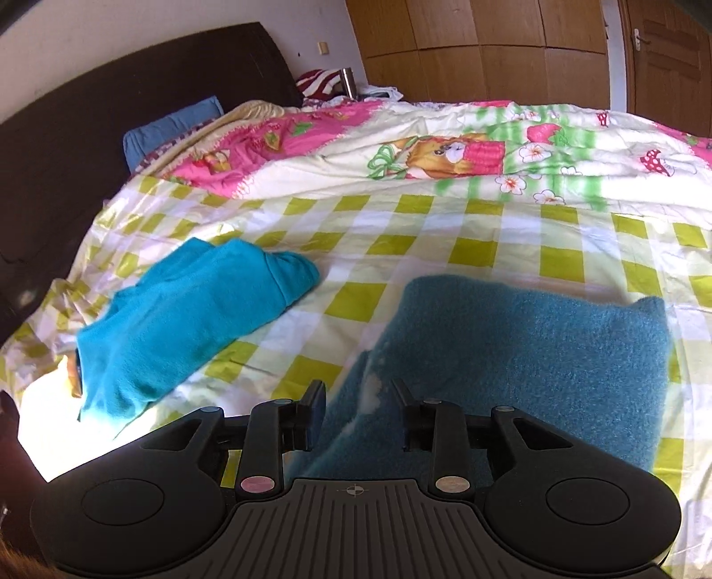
> From the camera, how far is the blue garment at (187, 321)?
[a] 0.316 meters
[b] 0.171 meters
a
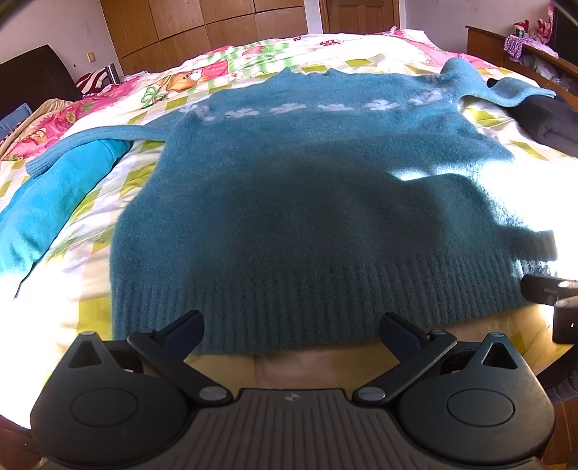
> From the camera, how far is the spot at pixel (315, 91)?
[a] 0.671 meters
[b] 0.152 meters
[c] 0.409 meters
[d] 0.249 meters
c
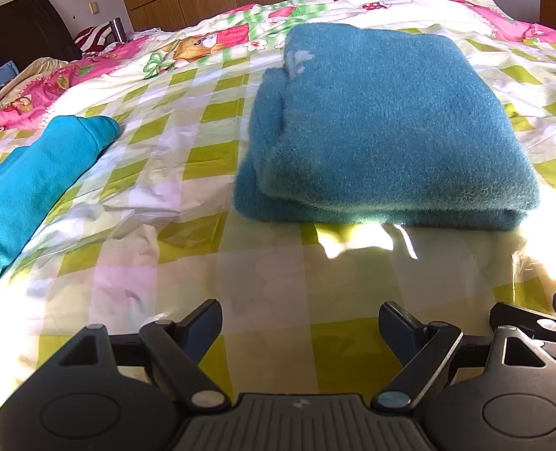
> From the camera, how far is the fuzzy teal garment at (382, 125)?
[a] 0.202 meters
[b] 0.042 meters
[c] 0.019 meters
[d] 0.092 meters
a
